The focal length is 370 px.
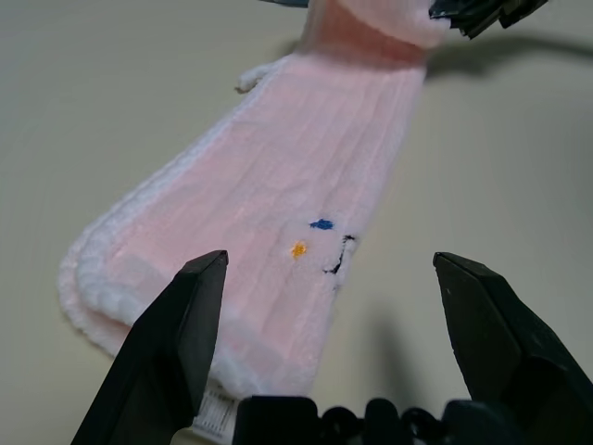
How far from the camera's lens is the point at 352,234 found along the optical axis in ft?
0.618

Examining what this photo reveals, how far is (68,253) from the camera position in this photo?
0.180 meters

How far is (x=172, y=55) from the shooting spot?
1.136 ft

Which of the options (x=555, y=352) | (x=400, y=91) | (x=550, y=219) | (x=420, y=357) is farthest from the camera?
(x=400, y=91)

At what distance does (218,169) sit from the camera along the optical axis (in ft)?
0.713

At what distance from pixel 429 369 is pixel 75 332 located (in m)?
0.147

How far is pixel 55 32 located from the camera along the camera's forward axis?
0.375 metres

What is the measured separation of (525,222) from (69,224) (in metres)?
0.252

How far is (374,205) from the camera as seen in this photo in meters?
0.209

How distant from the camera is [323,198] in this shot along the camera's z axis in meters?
0.202

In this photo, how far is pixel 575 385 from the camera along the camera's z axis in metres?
0.065

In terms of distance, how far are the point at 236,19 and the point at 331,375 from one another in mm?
416

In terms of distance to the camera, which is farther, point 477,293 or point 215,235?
point 215,235

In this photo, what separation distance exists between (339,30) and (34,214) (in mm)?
267

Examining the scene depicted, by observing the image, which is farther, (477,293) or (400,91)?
(400,91)

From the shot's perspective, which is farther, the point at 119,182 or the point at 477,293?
the point at 119,182

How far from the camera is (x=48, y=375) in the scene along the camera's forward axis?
0.460 feet

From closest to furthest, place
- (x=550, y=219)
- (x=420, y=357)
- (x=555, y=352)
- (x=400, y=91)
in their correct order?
(x=555, y=352) < (x=420, y=357) < (x=550, y=219) < (x=400, y=91)

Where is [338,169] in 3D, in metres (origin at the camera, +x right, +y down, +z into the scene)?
(0.025, -0.034, 0.221)

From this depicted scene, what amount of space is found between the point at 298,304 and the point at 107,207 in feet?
0.406

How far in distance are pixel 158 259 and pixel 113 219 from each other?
0.131 feet

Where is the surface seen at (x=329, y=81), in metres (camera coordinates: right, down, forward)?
(0.027, -0.118, 0.297)

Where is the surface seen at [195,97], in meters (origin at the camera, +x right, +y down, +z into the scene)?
(-0.080, -0.102, 0.290)
